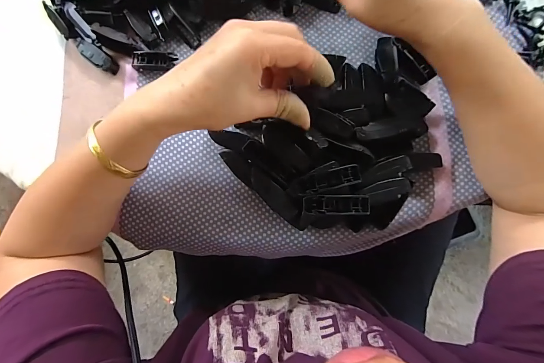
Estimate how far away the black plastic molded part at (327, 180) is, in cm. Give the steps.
Edges: (300, 192), (359, 172)
Real size ≈ 5.4 cm
Apparent size = sqrt((359 - 300)^2 + (192 - 172)^2) = 62 px
Focal length ≈ 290 px
Distance = focal length * real size / apparent size = 290 * 5.4 / 62 = 25.3 cm
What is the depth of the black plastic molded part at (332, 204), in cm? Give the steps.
Edges: (303, 205), (370, 205)
Real size ≈ 5.7 cm
Apparent size = 370 - 303 = 67 px
Distance = focal length * real size / apparent size = 290 * 5.7 / 67 = 24.7 cm
